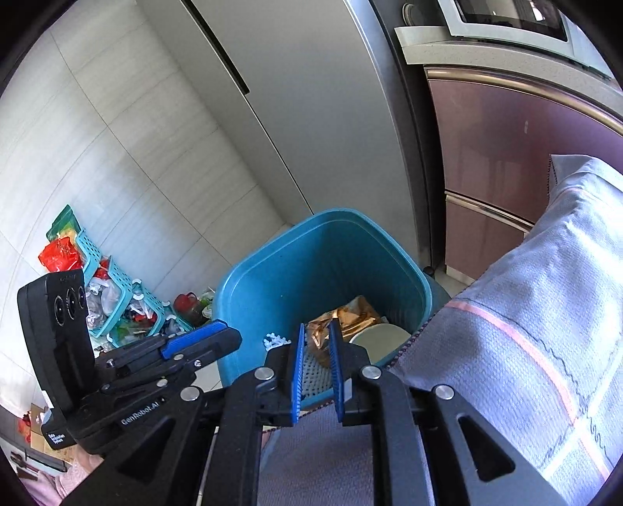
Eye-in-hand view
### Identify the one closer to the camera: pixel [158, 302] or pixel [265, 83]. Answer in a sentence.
I'd say pixel [265, 83].

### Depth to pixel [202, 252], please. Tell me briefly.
About 123.8 centimeters.

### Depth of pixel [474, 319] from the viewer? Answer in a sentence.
It's 9.9 centimeters away.

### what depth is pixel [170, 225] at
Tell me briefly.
Close to 105.6 centimeters.

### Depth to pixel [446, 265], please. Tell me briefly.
Looks like 76.0 centimeters.

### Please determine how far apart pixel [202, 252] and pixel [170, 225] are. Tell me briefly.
Around 24.8 centimeters.

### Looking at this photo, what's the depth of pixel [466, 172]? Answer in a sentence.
The depth is 43.4 centimeters.

